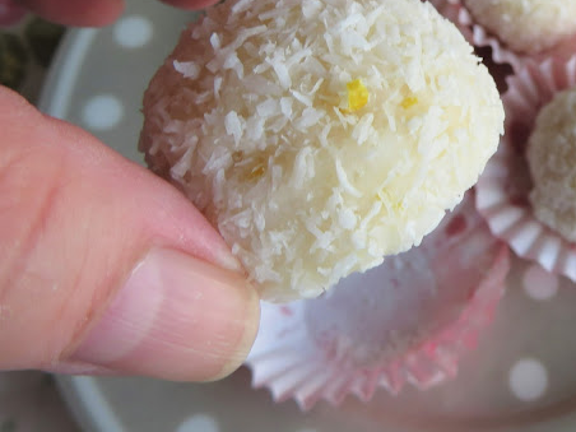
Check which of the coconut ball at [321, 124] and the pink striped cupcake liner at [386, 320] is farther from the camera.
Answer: The pink striped cupcake liner
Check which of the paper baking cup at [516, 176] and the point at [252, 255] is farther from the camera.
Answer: The paper baking cup at [516, 176]
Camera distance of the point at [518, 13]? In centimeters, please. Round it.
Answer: ~17 centimeters
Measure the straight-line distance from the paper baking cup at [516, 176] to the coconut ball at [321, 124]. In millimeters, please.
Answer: ~65 millimeters
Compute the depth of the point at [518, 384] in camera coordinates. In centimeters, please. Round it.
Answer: ~16 centimeters
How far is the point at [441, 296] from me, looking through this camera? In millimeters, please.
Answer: ~159 millimeters
